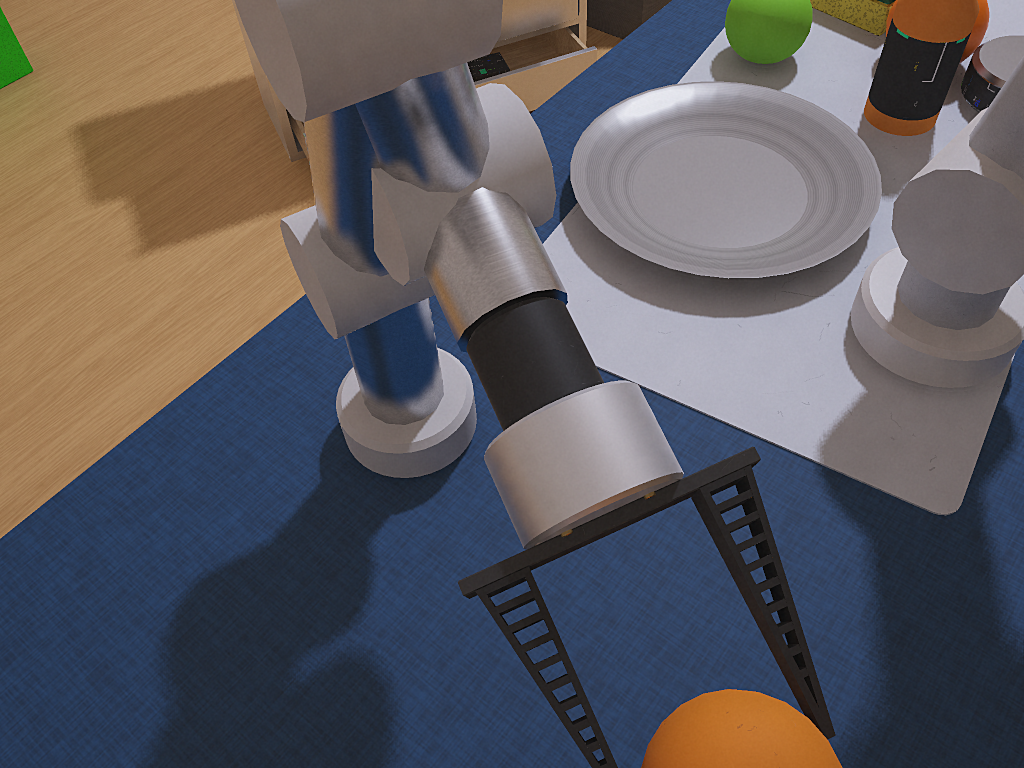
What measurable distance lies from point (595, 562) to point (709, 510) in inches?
7.37

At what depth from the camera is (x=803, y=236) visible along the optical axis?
647 mm

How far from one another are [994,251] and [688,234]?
0.226 metres

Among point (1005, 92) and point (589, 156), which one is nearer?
point (1005, 92)

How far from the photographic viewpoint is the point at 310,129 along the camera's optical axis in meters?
0.337

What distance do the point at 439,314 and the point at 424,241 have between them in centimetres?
27.7

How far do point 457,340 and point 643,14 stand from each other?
1767mm

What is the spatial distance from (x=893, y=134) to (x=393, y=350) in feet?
1.612

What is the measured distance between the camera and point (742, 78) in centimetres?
78.7

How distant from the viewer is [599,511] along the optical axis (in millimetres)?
315

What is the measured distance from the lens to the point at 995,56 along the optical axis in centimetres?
73.1

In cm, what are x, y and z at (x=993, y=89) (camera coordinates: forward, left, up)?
(71.6, -38.9, 23.8)

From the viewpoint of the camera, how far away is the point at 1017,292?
0.570 m

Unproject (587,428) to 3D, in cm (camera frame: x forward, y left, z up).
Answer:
(31.4, -2.7, -1.6)

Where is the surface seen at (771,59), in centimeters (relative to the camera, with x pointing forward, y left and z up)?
(77.6, -22.7, 28.4)

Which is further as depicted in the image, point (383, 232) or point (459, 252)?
point (383, 232)

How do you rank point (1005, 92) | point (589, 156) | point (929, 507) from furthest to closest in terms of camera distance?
point (589, 156) > point (929, 507) > point (1005, 92)

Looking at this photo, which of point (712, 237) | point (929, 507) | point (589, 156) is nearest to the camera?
point (929, 507)

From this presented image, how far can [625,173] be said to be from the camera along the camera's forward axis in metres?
0.704

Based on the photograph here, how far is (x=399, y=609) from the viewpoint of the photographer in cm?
49.4

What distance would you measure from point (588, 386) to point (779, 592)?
10.3 centimetres

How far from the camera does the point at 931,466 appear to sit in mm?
533
